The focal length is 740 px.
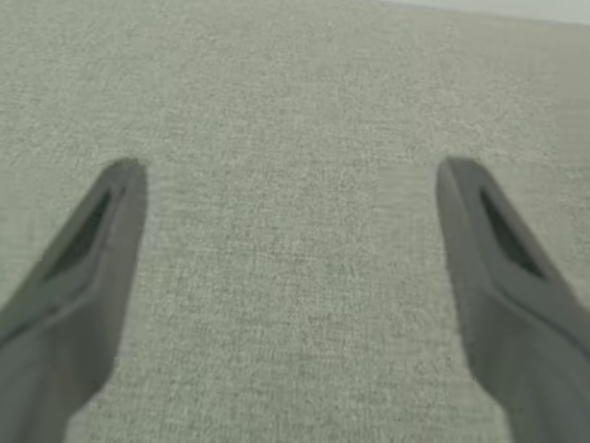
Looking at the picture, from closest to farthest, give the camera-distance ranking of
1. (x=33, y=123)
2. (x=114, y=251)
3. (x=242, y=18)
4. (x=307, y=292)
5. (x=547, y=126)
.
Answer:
(x=114, y=251), (x=307, y=292), (x=33, y=123), (x=547, y=126), (x=242, y=18)

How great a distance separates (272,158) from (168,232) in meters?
0.050

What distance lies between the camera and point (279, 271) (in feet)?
0.727

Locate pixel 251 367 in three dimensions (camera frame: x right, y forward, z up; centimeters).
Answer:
(-1.1, 19.8, -3.7)

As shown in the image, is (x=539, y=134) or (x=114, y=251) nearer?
(x=114, y=251)

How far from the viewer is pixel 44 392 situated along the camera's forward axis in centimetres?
7.4

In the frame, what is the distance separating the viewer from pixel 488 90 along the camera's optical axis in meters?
0.316

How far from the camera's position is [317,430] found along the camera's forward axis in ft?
0.616

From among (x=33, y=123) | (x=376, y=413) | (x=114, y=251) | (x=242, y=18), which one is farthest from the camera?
(x=242, y=18)

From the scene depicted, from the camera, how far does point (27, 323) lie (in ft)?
0.249

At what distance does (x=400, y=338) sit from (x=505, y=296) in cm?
12.8

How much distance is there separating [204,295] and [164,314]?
13mm

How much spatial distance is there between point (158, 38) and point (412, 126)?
126 millimetres

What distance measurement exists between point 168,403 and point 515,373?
0.407ft

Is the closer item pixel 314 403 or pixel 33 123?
pixel 314 403

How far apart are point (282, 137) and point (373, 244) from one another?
61 millimetres

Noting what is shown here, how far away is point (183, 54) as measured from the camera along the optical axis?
316 mm

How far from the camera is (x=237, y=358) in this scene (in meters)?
0.199

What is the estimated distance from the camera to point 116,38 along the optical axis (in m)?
0.324

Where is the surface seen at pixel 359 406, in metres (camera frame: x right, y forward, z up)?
(0.016, 0.193, -0.046)

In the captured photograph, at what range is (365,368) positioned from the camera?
201mm

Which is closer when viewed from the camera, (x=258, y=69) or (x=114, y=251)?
(x=114, y=251)

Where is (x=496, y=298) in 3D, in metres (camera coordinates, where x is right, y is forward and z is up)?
(0.022, 0.082, -0.008)
